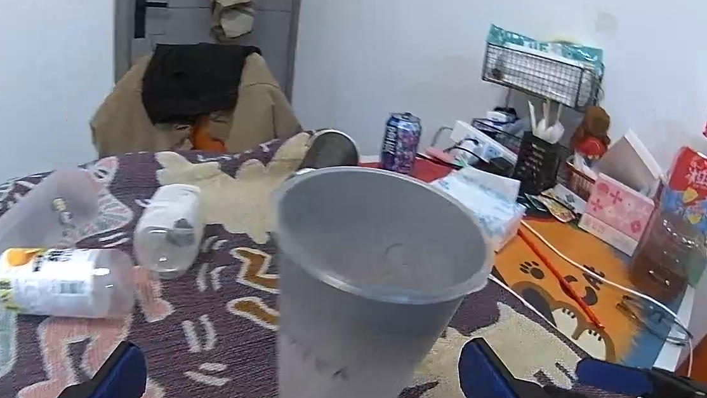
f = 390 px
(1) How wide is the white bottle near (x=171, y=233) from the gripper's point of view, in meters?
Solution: I'd say 0.067 meters.
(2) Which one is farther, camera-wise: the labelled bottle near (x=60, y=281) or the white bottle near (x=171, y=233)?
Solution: The white bottle is more distant.
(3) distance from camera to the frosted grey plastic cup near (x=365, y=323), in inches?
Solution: It's roughly 4.8 inches from the lens.
